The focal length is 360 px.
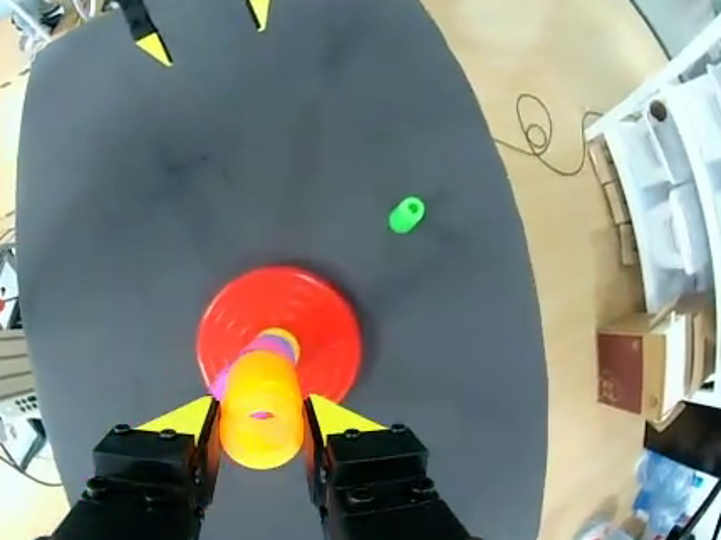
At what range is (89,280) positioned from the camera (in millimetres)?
347

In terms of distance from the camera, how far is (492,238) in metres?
0.396

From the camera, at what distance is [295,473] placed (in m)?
0.353

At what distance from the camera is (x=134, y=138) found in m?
0.366

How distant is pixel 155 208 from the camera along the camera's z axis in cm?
36.2

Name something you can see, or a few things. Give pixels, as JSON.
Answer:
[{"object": "orange cylinder", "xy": [262, 413]}]

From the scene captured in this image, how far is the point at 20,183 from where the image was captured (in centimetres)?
34.0

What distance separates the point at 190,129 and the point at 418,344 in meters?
0.368

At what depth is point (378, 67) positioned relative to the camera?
404 millimetres

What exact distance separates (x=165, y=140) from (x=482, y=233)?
15.66 inches

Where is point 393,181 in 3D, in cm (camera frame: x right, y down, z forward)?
(3.9, -9.8, 39.2)

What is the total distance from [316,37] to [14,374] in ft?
2.592

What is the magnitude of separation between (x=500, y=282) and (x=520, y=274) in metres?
0.031

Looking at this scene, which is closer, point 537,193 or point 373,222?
point 373,222

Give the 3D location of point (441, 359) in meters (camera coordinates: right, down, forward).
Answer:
(0.093, 0.097, 0.380)

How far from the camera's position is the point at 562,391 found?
116.3 cm
